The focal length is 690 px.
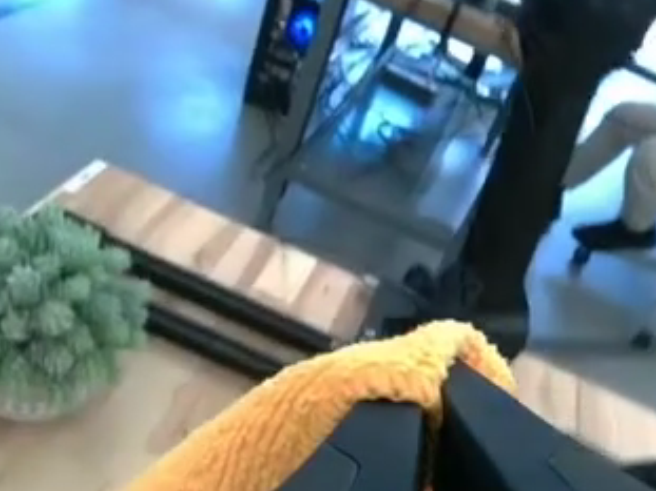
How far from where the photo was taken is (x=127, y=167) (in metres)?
2.26

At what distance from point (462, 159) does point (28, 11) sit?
1.85 meters

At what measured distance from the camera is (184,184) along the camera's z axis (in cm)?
228.3

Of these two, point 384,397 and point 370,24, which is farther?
point 370,24

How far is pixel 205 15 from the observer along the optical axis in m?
3.38

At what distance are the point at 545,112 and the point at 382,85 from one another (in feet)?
7.61

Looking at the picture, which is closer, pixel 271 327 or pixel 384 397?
pixel 384 397

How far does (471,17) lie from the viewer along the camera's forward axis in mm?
1565

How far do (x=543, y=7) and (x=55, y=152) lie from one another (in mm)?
2041

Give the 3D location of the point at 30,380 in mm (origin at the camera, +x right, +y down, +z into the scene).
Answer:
(-191, 87, 445)

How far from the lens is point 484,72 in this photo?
2.65 meters

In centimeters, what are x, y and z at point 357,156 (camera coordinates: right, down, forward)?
(10.0, -28.9, 224.7)

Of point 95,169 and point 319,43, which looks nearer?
point 95,169

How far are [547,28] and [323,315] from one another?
1.224ft

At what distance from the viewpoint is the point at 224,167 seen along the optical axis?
8.000 feet

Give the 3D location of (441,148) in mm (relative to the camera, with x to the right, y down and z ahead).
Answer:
(416, -351, 2476)

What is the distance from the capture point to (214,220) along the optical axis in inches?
29.79

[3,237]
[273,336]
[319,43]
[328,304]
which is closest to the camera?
[3,237]

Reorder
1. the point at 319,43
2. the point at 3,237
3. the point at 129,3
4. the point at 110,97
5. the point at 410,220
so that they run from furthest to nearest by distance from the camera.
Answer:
1. the point at 129,3
2. the point at 110,97
3. the point at 410,220
4. the point at 319,43
5. the point at 3,237

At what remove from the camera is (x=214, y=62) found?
3035 mm

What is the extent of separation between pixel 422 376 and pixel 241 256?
643mm

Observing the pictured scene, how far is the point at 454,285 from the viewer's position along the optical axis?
0.52m

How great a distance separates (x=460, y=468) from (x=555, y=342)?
7.552 feet
